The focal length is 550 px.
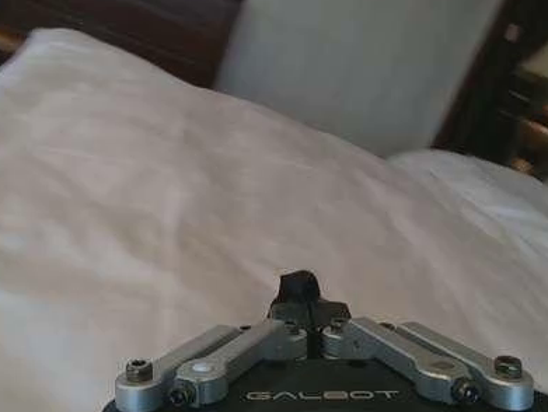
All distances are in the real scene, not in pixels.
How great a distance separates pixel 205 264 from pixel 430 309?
291 millimetres

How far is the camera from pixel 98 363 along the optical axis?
35.2 centimetres

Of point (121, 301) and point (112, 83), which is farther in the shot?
point (112, 83)

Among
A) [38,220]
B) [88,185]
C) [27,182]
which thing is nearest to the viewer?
[38,220]

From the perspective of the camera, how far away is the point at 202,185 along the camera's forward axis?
2.333 feet

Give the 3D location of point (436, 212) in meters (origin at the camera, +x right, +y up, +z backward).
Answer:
(0.312, -0.012, -1.063)

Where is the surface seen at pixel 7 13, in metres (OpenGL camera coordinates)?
(-1.277, 0.925, -2.609)

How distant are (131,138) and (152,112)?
0.523 ft

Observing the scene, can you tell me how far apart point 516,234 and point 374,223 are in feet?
1.541

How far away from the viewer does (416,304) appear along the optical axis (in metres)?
0.645

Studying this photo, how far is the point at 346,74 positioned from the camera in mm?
3496

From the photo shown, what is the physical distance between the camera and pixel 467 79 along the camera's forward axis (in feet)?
11.656

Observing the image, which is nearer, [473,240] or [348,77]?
[473,240]

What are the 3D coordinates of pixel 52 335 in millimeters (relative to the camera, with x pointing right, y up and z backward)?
(-144, -84, -361)

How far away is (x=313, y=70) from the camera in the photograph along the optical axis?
3450 mm

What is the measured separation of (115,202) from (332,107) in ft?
10.164

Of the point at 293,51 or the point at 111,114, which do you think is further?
the point at 293,51

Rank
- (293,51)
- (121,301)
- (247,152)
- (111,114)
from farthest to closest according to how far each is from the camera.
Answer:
(293,51) → (247,152) → (111,114) → (121,301)

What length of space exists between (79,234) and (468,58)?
356.9 centimetres

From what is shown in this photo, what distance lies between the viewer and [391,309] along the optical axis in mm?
609

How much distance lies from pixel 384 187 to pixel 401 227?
0.757ft

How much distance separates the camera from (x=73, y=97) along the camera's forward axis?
86.9 centimetres

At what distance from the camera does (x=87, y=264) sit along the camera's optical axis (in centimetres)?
44.8
